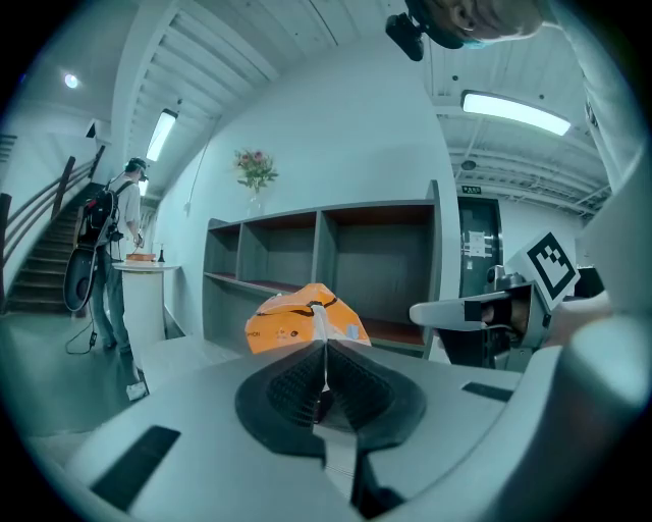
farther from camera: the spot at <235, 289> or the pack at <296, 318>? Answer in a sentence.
Depth comparison of the spot at <235, 289> and the pack at <296, 318>: the farther is the spot at <235, 289>.
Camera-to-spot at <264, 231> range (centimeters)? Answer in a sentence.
The camera is separated from the spot at <264, 231> by 57.8 cm.
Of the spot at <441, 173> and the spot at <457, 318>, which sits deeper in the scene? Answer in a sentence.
Out of the spot at <441, 173> and the spot at <457, 318>, the one further from the camera is the spot at <441, 173>.
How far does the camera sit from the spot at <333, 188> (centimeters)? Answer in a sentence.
The depth of the spot at <333, 188> is 48.4 cm.
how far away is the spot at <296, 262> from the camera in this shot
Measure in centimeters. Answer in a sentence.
The spot at <296, 262> is at a depth of 53.6 cm.
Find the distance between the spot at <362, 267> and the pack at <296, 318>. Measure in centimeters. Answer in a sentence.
The real-world distance between the spot at <362, 267> and the pack at <296, 318> is approximately 33.9 cm.
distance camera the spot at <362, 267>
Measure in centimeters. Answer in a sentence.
In this image, the depth of the spot at <362, 267> is roughly 43.6 cm.
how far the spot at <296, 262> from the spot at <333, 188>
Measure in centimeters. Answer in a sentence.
The distance from the spot at <296, 262> to the spot at <333, 188> is 28.4 cm.
